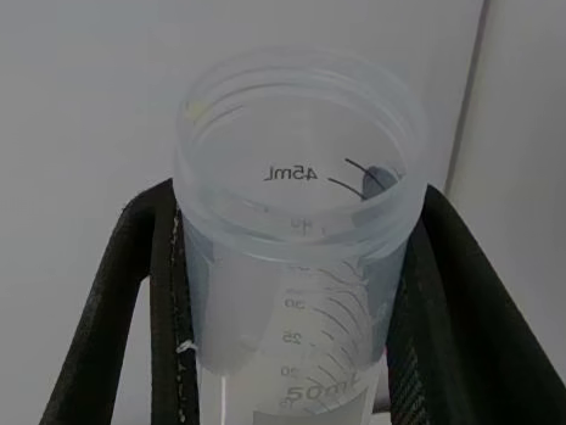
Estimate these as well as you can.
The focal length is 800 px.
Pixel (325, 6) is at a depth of 271 millimetres.
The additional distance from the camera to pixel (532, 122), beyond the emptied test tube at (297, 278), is 137 millimetres.
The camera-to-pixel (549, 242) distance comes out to 274 millimetres.
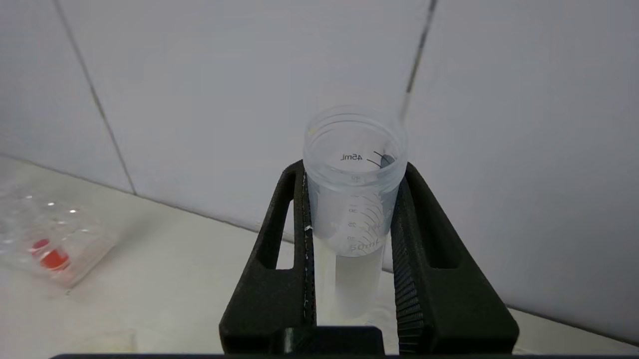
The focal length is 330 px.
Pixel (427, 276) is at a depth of 104 millimetres.
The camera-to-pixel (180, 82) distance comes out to 384 millimetres.
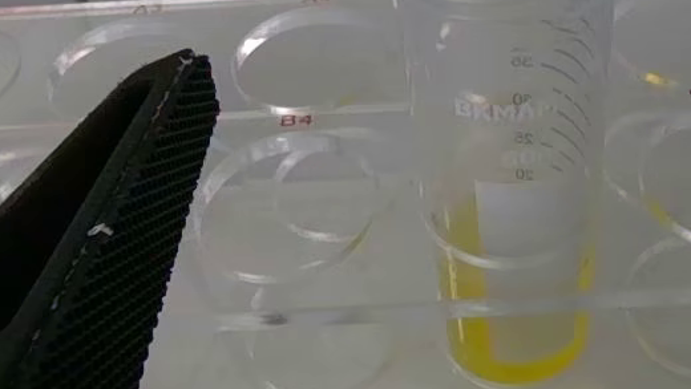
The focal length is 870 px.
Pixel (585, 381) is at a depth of 185 millimetres.
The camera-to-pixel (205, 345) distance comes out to 203 millimetres.
